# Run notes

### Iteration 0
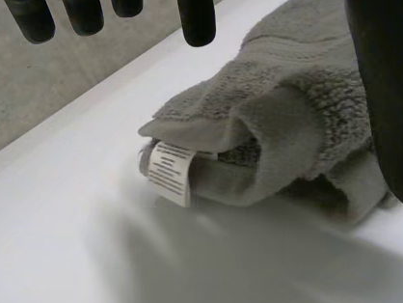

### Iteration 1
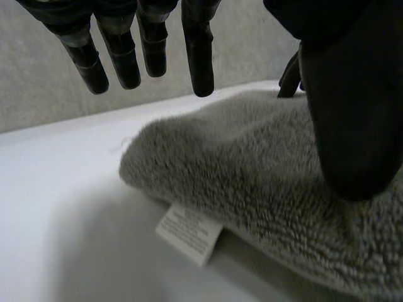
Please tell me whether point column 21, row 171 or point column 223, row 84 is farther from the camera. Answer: Point column 223, row 84.
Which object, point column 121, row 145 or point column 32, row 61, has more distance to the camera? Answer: Point column 32, row 61.
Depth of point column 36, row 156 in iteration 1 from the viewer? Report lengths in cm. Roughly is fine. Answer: 44 cm.
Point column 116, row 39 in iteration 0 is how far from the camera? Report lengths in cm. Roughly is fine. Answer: 69 cm.
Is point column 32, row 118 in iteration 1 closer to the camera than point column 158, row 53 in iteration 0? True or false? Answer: True.
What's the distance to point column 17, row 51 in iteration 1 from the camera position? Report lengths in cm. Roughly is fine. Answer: 52 cm.
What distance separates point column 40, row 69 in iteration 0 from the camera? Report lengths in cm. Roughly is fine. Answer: 64 cm.
